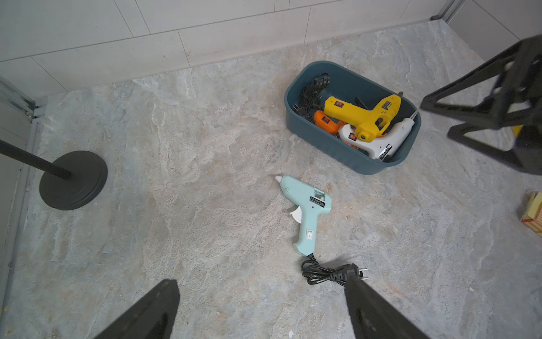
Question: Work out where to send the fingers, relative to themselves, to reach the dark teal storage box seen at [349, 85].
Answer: 18.6 centimetres right / 6.9 centimetres up / 38.8 centimetres forward

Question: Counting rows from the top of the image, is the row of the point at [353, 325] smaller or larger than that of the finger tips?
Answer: Larger

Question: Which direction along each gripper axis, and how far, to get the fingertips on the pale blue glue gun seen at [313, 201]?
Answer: 8.7 centimetres right / 9.7 centimetres down / 21.4 centimetres forward

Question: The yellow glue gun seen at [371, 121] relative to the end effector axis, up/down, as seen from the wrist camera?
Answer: 1.6 centimetres up

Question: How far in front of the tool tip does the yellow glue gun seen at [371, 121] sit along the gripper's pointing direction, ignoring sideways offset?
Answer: 29.0 centimetres

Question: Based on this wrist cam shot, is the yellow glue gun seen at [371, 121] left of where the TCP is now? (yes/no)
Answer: No

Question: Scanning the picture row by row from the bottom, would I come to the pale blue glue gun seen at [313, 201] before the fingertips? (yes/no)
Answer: No

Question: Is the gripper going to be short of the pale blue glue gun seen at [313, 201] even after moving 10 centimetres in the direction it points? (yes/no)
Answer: Yes

